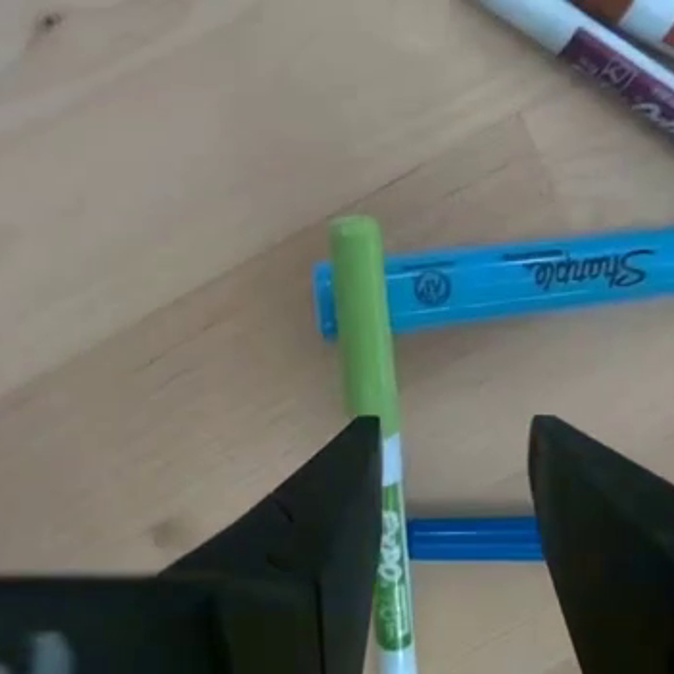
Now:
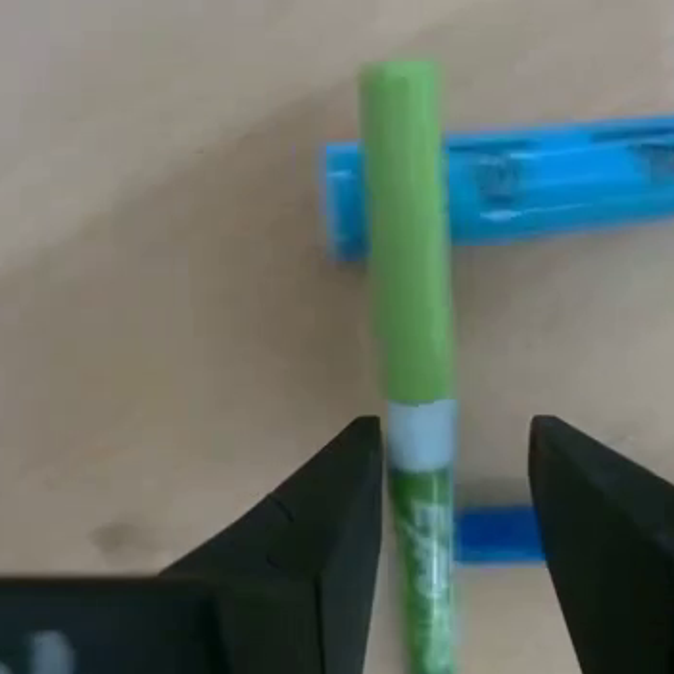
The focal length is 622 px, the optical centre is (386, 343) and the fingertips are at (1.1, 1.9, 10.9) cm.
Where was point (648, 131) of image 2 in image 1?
[539, 253]
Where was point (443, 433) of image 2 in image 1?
[397, 458]
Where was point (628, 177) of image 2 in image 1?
[526, 285]
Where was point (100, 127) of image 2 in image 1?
[165, 248]
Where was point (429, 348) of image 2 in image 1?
[380, 397]
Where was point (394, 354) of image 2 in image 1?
[354, 408]
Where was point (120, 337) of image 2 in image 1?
[174, 389]
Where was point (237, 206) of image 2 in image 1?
[256, 301]
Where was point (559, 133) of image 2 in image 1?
[478, 254]
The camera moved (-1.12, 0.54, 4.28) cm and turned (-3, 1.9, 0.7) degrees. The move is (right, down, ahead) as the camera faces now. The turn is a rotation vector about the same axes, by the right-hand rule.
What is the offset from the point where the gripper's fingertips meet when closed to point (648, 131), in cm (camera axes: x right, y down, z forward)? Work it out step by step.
Same point in image 1: (539, 253)
Lens distortion: small
Corrected for the turn = (539, 253) rotated by (3, -1.9, -0.7) degrees = (517, 219)
Disparity in x = 517 - 648 = -131 px
Pixels from centre = 517 - 386 = 131 px
Depth = (focal length · move right - pixels from centre · move ahead) / disparity = (622 · (-1.12) - 131 · 4.28) / (-131) = (-696.64 - 560.68) / (-131) = -1257.32 / (-131) = 9.6 cm
Right of the camera = (x - centre x) · depth / focal length = (648 - 386) · 9.6 / 622 = 4.0 cm
Down from the camera = (y - centre y) · depth / focal length = (131 - 343) · 9.6 / 622 = -3.3 cm
Offset = (right, down, depth) - fingertips = (4.0, -3.3, 9.6) - (1.1, 1.9, 10.9) = (2.9, -5.2, -1.3) cm
Is that point where the fingertips would close? no
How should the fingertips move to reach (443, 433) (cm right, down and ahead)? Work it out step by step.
Same point in image 1: (397, 458)
Lens distortion: small
Corrected for the turn = (397, 458) rotated by (3, -1.9, -0.7) degrees = (378, 425)
Disparity in x = 378 - 443 = -65 px
Pixels from centre = 378 - 386 = -8 px
Depth = (focal length · move right - pixels from centre · move ahead) / disparity = (622 · (-1.12) - (-8) · 4.28) / (-65) = (-696.64 - (-34.24)) / (-65) = -662.4 / (-65) = 10.2 cm
Right of the camera = (x - centre x) · depth / focal length = (443 - 386) · 10.2 / 622 = 0.9 cm
Down from the camera = (y - centre y) · depth / focal length = (433 - 343) · 10.2 / 622 = 1.5 cm
Offset = (right, down, depth) - fingertips = (0.9, 1.5, 10.2) - (1.1, 1.9, 10.9) = (-0.2, -0.4, -0.7) cm
Is that point where the fingertips would close? yes
